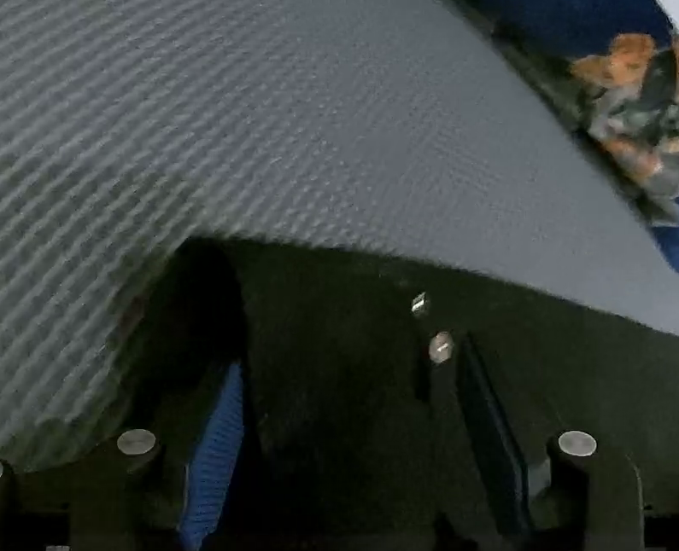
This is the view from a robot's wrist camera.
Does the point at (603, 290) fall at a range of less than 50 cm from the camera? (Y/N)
Y

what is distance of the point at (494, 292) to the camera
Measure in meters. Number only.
0.228

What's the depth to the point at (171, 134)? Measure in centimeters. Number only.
14.5

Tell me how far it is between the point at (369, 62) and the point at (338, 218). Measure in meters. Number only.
0.090

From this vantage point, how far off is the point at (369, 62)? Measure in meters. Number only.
0.229

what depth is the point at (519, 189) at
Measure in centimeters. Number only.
30.2

